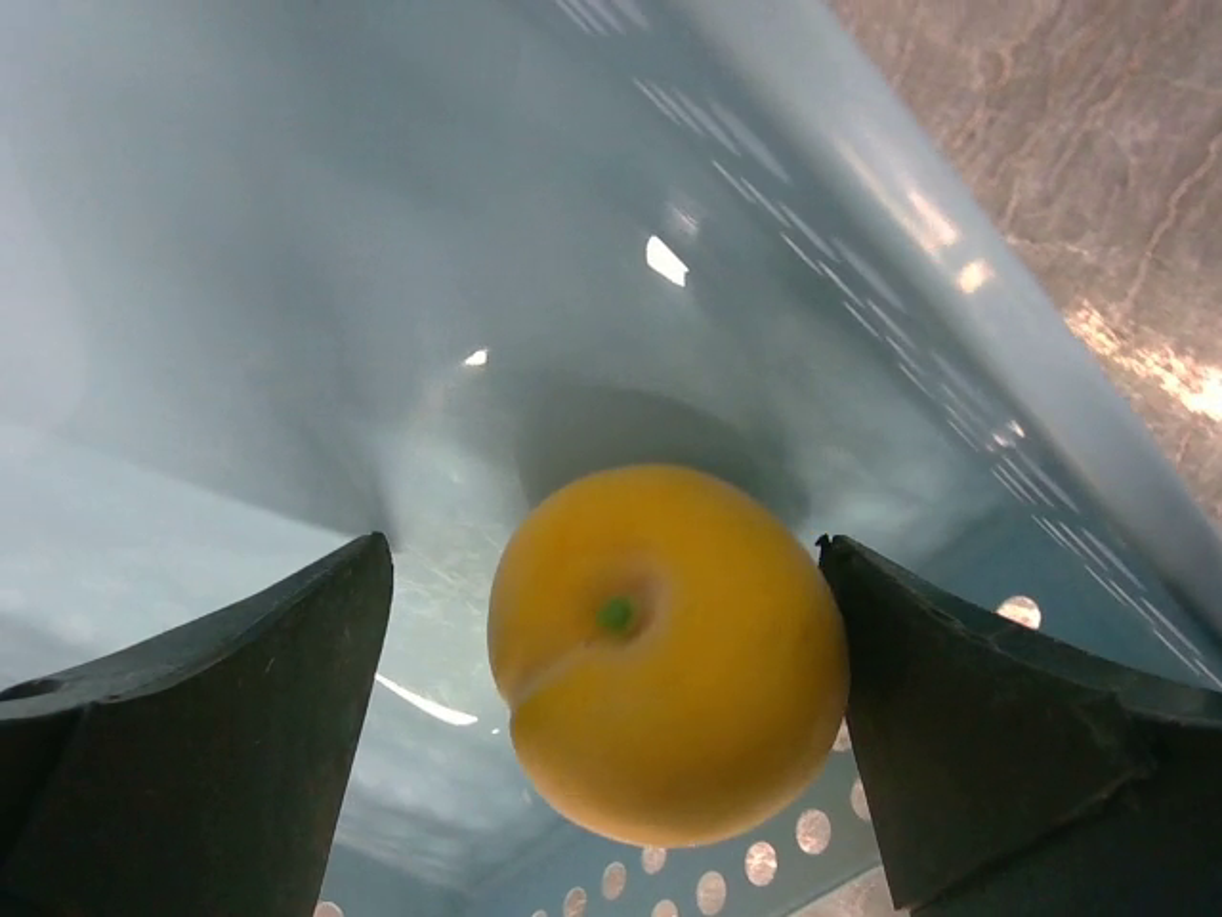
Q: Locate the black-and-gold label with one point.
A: no black-and-gold label in view
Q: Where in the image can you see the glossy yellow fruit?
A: column 669, row 661
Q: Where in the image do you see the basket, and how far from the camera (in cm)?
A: column 287, row 289, 12.7 centimetres
